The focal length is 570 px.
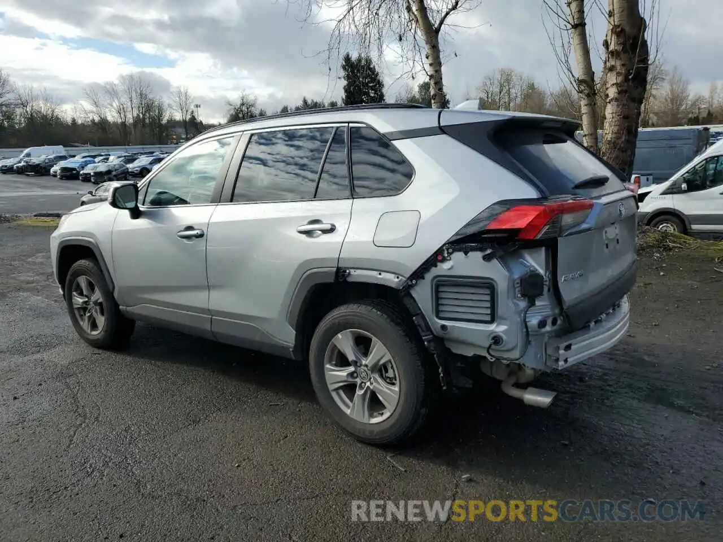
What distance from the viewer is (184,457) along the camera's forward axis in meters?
3.26

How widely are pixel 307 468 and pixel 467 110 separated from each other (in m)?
2.23

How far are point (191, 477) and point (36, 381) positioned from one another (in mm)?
2125

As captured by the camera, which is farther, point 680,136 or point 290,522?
point 680,136

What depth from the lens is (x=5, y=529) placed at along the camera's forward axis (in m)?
2.67

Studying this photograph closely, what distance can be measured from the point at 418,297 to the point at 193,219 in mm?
1905

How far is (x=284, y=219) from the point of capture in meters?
3.48

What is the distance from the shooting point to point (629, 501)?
108 inches

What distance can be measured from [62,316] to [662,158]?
58.2 ft

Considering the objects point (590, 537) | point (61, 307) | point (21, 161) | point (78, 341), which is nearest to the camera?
point (590, 537)

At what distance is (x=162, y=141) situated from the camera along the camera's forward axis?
78562 millimetres

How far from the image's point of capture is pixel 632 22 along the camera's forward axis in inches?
323

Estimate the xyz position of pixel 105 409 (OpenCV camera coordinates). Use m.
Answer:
(-1.76, 0.96, 3.90)

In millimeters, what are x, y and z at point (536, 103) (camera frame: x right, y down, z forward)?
(11726, -11197, 37812)

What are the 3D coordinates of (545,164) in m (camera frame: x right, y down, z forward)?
(1.00, -0.58, 3.08)

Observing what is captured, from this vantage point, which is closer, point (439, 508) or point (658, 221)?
point (439, 508)

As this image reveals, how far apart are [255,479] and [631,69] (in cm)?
804

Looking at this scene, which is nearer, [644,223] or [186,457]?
[186,457]

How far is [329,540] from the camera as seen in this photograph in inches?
99.9

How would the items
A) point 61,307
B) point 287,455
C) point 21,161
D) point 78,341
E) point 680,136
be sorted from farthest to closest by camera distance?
point 21,161
point 680,136
point 61,307
point 78,341
point 287,455

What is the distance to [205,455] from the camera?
10.7 feet

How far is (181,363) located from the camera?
473 centimetres

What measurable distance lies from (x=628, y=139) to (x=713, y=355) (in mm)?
5094
